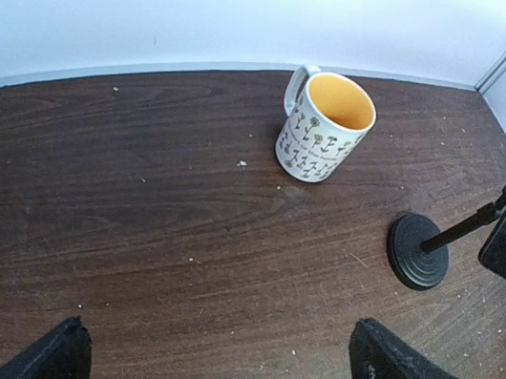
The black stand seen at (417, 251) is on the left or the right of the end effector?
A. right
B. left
A
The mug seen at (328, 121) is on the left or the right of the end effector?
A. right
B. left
A
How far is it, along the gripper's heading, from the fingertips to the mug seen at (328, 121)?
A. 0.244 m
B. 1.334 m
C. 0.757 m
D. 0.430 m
A
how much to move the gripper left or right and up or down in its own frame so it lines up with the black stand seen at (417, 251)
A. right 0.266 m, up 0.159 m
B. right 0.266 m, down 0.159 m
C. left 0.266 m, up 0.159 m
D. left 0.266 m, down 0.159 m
B
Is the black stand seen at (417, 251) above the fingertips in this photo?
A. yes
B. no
A
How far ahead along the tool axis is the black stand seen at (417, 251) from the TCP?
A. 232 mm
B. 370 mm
A
